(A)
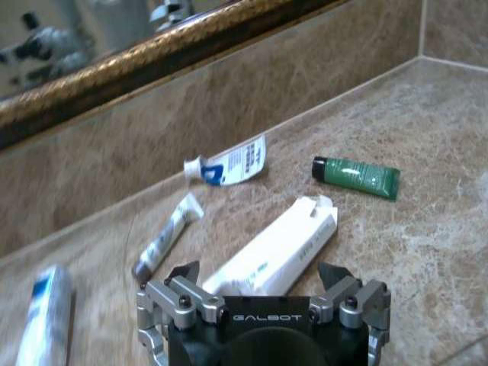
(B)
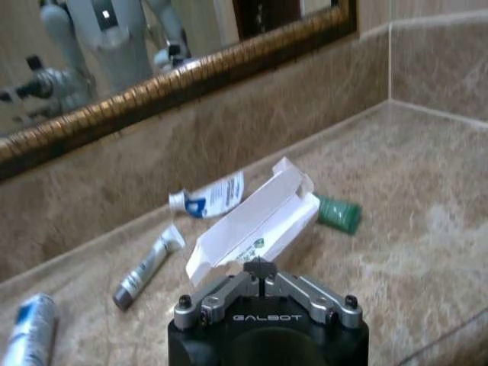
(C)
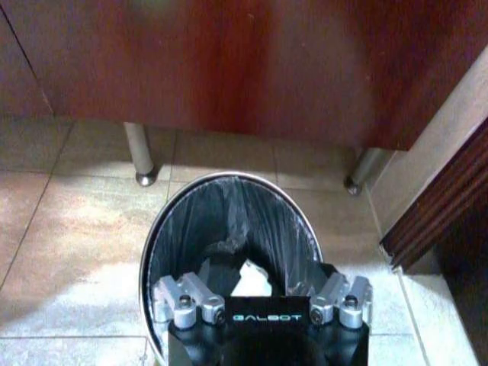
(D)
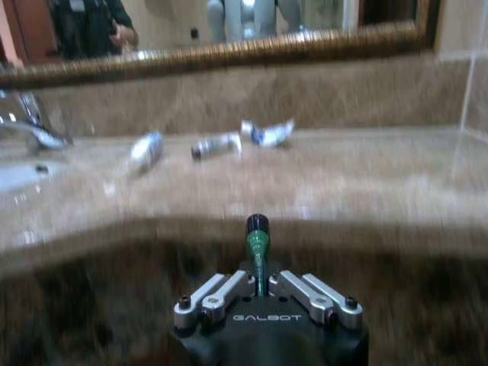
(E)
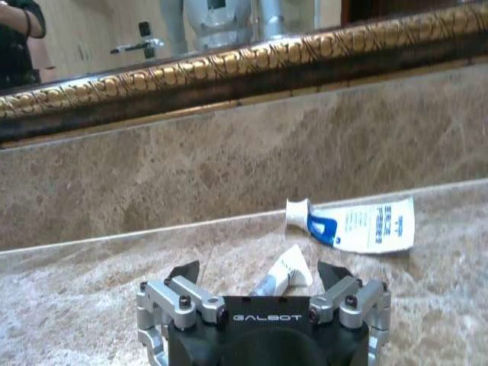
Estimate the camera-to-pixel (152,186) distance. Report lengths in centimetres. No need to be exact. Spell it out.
Thirty-seven centimetres.
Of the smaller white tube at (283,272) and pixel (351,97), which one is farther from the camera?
Pixel (351,97).
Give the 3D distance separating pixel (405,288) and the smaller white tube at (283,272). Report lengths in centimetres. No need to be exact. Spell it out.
Eleven centimetres.
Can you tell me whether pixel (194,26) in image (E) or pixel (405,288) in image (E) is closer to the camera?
Pixel (405,288) in image (E).
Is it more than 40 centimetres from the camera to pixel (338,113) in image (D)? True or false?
True.
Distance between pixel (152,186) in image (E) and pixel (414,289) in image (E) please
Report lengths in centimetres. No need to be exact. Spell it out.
Thirty-three centimetres.
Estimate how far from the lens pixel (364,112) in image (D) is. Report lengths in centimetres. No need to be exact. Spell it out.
Sixty-one centimetres.
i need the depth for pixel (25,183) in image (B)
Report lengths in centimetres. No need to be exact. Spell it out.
Forty-two centimetres.
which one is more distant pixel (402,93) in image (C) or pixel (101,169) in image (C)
Pixel (101,169) in image (C).
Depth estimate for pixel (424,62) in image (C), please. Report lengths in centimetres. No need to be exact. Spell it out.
Forty-four centimetres.
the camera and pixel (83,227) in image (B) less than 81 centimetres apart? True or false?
True.
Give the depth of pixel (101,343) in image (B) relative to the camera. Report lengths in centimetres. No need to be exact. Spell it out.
Twenty-nine centimetres.
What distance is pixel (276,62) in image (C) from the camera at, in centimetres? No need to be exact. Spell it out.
Forty-two centimetres.
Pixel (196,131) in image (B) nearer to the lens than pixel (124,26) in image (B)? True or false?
True.
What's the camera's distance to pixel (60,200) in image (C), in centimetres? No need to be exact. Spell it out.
Sixty-one centimetres.
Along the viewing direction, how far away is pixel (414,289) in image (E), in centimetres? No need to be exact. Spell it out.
Twenty-three centimetres.
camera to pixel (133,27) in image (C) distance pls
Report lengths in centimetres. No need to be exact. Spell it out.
Thirty-eight centimetres.
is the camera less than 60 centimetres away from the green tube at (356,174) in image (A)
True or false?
True.
